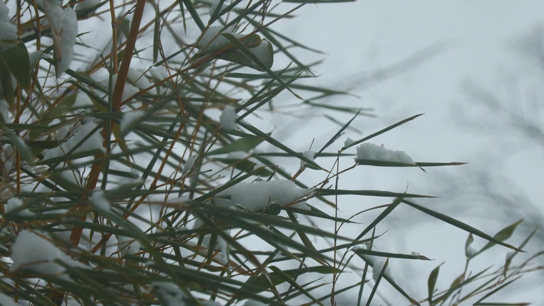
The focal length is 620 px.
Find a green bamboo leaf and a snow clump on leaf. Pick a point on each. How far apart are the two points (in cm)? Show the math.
Green bamboo leaf: at (367, 193), depth: about 48.4 cm
Snow clump on leaf: at (263, 195), depth: about 51.9 cm
Offset across the image: about 8.2 cm
Depth offset = 51.9 - 48.4 = 3.5 cm
Distance = sqrt(offset across the image^2 + depth offset^2) = sqrt(8.2^2 + 3.5^2) = 8.9 cm
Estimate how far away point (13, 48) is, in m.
0.49
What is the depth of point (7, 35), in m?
0.51
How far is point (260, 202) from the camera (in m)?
0.52
